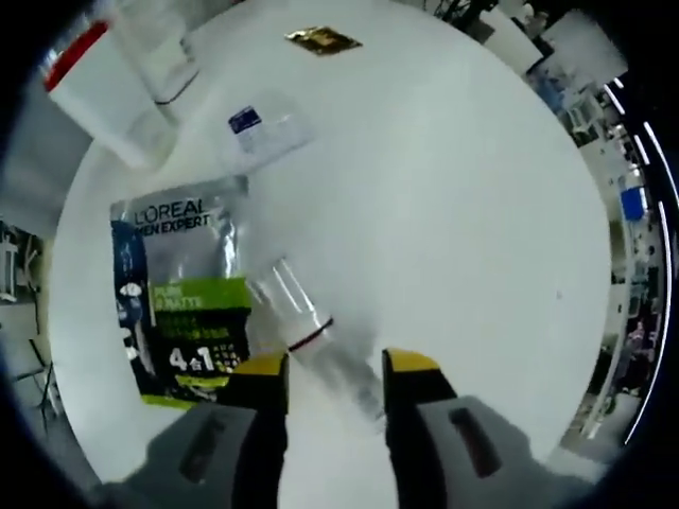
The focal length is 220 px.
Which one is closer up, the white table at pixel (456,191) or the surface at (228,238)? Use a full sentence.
Between the surface at (228,238) and the white table at pixel (456,191), the nearer to the camera turns out to be the surface at (228,238).
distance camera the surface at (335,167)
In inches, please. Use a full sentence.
The surface at (335,167) has a depth from the camera of 5.5 in.
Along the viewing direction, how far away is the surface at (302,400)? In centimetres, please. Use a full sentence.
Looking through the camera, the surface at (302,400) is about 12.0 cm away.
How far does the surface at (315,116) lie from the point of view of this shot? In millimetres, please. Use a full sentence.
The camera is separated from the surface at (315,116) by 142 mm.
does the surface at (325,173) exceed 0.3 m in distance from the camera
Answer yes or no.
no
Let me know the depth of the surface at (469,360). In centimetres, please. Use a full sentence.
From where the picture was taken, the surface at (469,360) is about 14.2 cm away.
